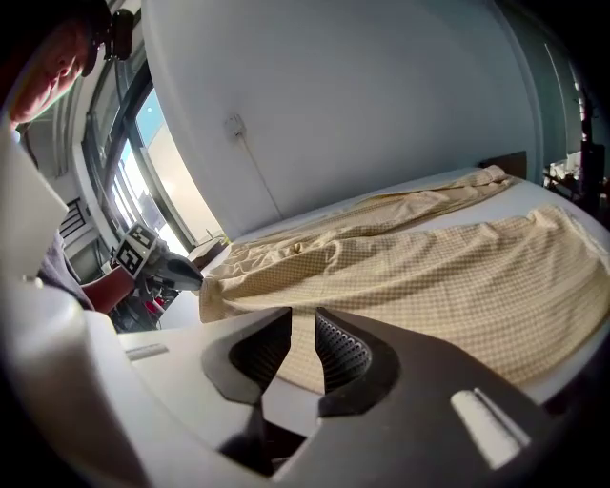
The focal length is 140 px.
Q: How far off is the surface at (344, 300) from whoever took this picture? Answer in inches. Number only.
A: 6.6
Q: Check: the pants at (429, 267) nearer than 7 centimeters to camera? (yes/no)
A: no
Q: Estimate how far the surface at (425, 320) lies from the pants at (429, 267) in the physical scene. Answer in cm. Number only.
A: 7.0
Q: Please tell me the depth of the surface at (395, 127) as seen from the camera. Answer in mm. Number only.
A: 428
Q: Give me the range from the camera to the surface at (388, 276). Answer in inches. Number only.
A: 6.6
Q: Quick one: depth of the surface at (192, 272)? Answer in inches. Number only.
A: 10.8
